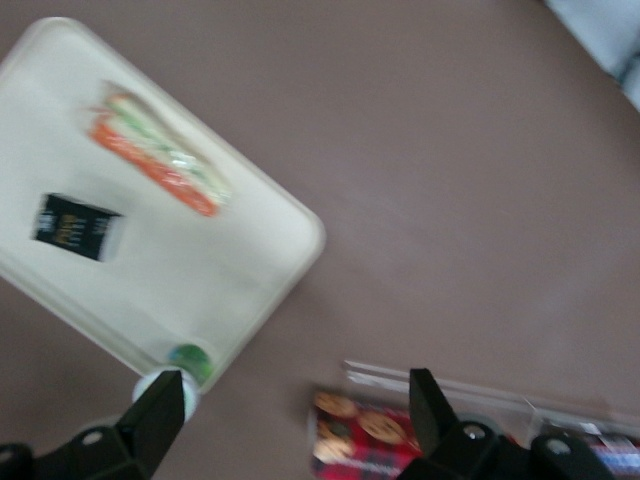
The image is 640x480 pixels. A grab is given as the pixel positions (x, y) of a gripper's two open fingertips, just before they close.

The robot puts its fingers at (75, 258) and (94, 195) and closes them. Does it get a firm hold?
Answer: Yes

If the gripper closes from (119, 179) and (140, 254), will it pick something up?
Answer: No

